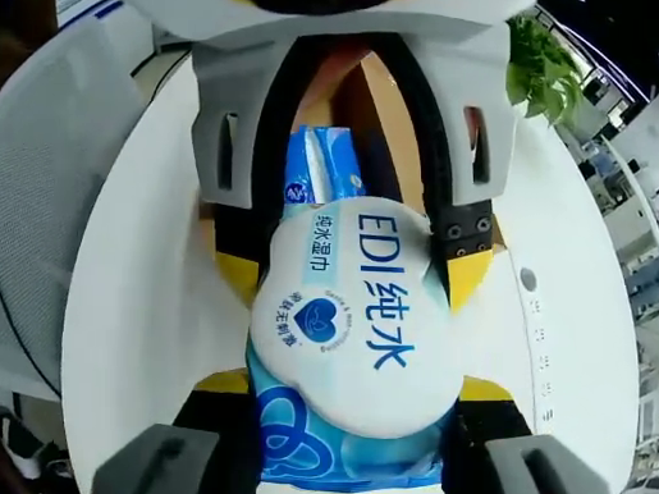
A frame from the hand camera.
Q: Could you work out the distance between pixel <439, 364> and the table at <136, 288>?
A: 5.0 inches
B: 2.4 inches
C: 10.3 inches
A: C
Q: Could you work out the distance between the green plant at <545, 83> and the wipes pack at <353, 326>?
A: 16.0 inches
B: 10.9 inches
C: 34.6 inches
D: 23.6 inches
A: D
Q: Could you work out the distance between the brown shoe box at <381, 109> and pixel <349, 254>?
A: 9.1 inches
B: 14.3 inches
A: A
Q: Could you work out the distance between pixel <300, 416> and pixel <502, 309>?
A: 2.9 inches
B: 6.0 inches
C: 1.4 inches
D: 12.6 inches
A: D
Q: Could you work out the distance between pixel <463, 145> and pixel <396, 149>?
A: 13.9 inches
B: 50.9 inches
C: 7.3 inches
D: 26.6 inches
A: C
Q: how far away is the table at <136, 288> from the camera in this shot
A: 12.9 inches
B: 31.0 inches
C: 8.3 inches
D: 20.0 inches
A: C
